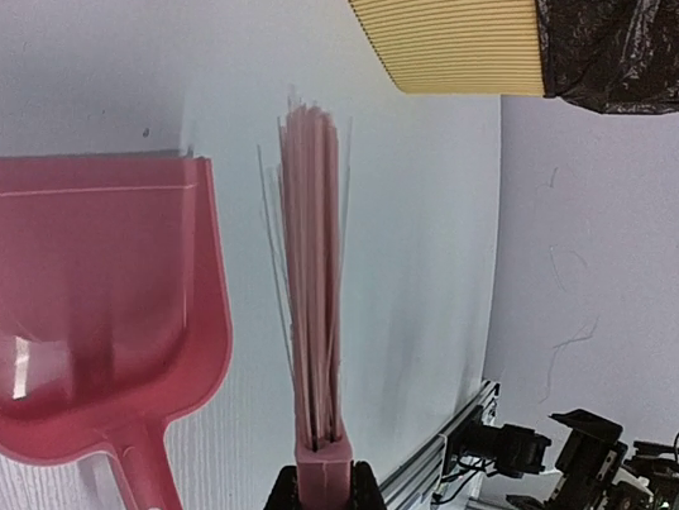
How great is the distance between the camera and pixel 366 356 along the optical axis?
401 mm

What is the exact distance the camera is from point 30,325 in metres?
0.152

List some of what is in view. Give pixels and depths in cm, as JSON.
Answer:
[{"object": "pink brush", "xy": [312, 270], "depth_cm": 8.0}, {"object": "pink dustpan", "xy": [82, 295], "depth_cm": 17.4}]

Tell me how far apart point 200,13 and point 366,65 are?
18.9cm

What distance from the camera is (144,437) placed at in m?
0.172

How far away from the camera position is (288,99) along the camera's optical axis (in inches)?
11.24

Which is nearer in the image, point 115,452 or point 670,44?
point 115,452

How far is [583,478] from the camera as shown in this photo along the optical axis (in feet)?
1.175

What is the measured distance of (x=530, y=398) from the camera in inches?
32.44

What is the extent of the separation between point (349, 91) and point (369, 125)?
0.137 feet

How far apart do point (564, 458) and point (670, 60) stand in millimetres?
398

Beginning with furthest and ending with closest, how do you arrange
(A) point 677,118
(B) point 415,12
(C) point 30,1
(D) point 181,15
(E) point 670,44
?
(A) point 677,118, (B) point 415,12, (E) point 670,44, (D) point 181,15, (C) point 30,1

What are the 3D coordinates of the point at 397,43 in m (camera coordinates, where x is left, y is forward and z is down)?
(-0.054, 0.357, -0.191)

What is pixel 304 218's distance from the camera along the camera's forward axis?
81 mm

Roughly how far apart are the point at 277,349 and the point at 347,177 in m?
0.152

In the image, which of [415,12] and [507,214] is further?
[507,214]

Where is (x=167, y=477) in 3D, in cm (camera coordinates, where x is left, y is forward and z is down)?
(8.1, 17.3, 10.5)

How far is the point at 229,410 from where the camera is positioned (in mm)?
258
